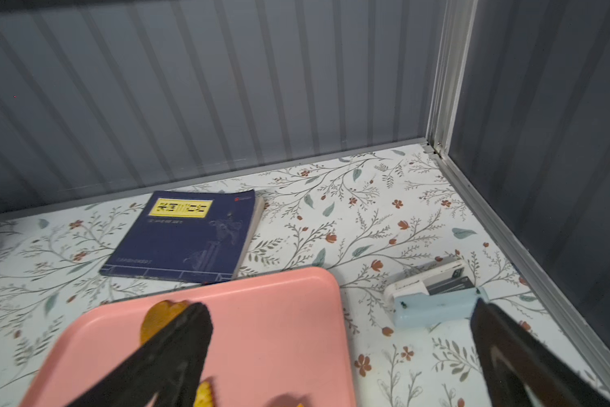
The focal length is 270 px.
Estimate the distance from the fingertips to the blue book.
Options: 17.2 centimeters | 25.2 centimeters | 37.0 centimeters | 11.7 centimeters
37.0 centimeters

